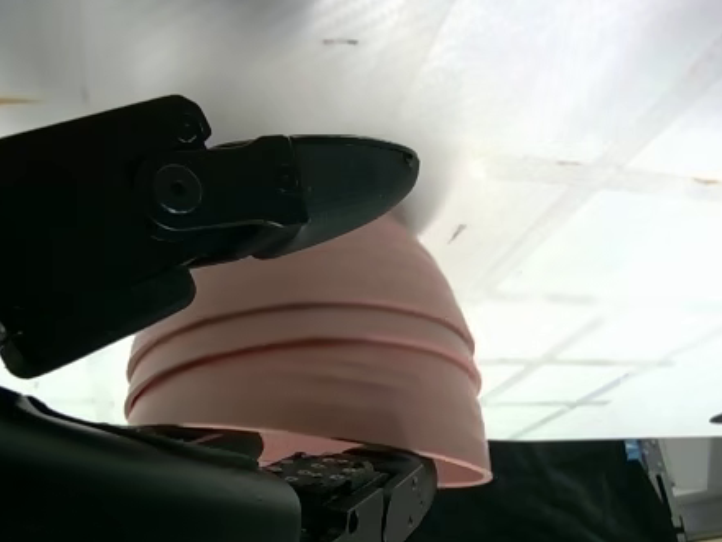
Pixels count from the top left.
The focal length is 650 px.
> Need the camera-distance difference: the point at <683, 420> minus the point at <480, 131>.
41.2cm
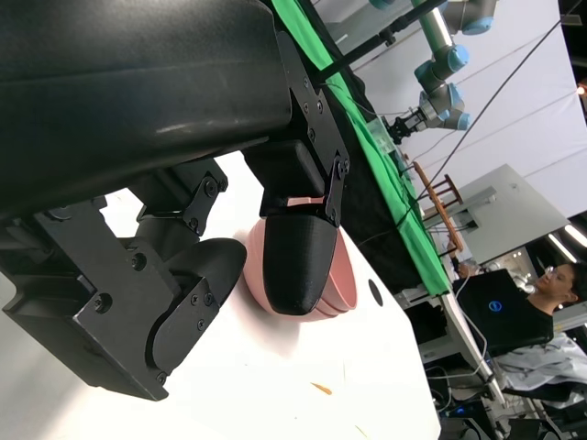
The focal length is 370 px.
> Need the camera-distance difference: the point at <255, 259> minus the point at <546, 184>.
-201.0cm
